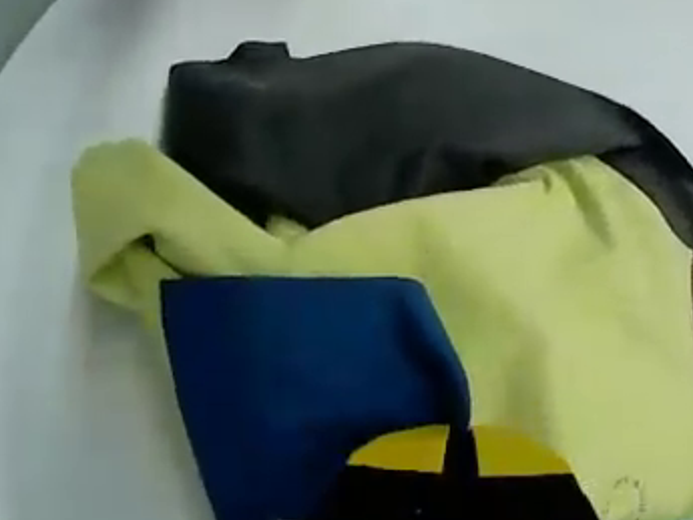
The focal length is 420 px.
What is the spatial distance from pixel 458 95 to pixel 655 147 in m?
0.144

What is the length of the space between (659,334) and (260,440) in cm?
18.2

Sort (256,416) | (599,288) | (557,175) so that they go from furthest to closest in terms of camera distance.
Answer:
1. (557,175)
2. (599,288)
3. (256,416)

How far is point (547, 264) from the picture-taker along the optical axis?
0.168 metres

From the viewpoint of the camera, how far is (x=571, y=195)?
188 mm

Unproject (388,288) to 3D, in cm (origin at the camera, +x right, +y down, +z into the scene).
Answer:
(1.2, 0.8, 12.2)

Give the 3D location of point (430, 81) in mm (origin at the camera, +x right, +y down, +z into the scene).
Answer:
(37, -83, 181)

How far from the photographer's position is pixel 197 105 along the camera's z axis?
0.163 metres

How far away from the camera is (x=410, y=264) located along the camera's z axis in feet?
0.473

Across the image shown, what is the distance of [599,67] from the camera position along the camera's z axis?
26.1 cm

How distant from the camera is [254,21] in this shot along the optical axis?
0.225 metres

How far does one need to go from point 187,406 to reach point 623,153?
0.255m

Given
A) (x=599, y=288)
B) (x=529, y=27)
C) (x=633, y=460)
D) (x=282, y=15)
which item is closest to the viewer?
(x=633, y=460)

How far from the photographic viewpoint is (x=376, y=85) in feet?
0.552

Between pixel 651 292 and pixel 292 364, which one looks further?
pixel 651 292

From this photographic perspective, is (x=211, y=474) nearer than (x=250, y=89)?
Yes

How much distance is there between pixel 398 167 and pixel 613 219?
11.6cm

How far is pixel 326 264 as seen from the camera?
0.133 meters

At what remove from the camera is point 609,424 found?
0.141 metres

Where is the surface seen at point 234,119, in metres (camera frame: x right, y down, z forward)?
(-0.042, -0.049, 0.143)

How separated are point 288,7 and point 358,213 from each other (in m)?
0.176

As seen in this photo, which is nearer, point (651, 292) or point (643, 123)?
point (651, 292)

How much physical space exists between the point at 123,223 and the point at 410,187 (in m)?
0.107
